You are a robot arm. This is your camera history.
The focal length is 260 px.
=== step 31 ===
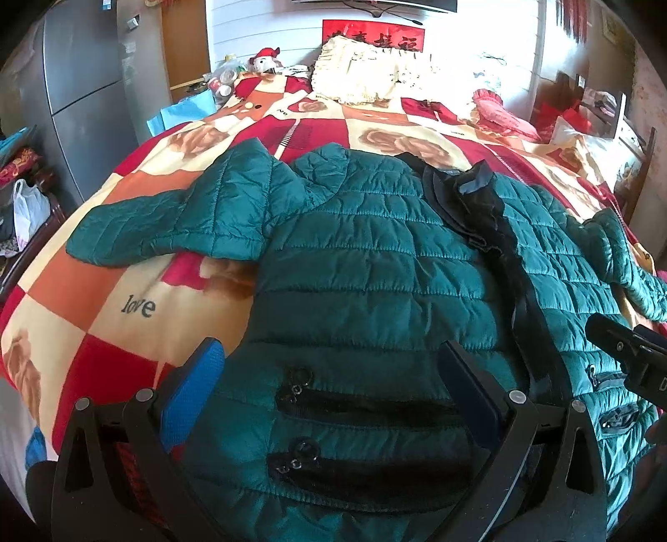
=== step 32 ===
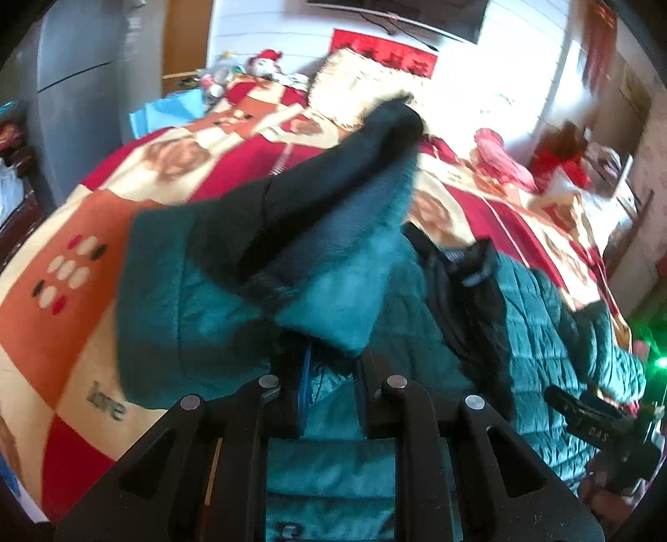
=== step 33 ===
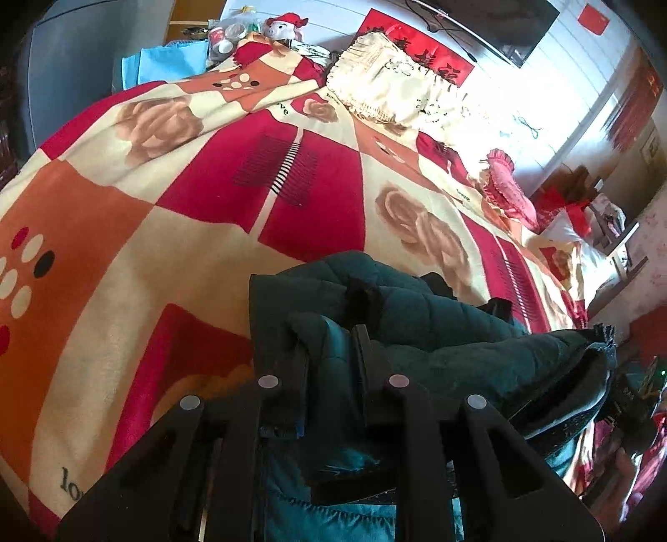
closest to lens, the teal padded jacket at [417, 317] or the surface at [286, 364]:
surface at [286, 364]
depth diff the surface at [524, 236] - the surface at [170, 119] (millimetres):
445
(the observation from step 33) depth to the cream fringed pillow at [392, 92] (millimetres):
713
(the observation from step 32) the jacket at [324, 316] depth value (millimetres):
85
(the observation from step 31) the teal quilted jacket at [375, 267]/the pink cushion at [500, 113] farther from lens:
pink cushion
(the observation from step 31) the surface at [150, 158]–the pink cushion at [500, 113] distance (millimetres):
1266
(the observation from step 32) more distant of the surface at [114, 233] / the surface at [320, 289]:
surface at [114, 233]
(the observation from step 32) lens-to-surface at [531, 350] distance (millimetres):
247
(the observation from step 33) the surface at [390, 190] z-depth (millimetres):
432
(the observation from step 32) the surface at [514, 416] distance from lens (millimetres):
174
